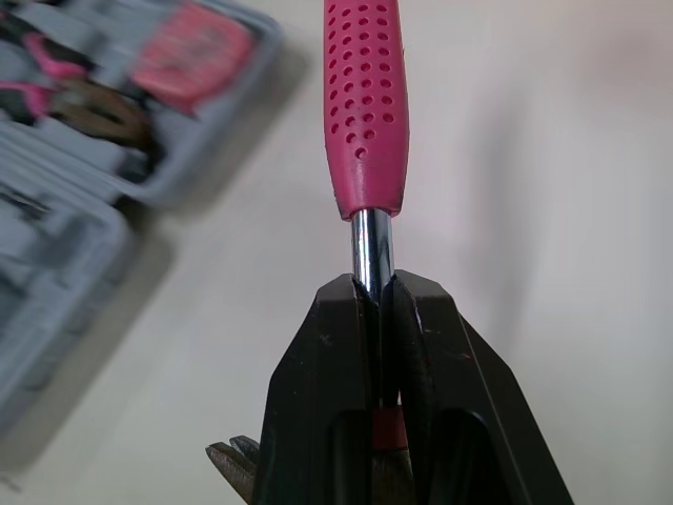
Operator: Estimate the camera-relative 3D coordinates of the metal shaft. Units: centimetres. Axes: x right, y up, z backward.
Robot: (0.8, 0.5, -9.9)
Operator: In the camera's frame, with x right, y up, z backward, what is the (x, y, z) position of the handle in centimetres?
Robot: (0.7, 4.5, -10.9)
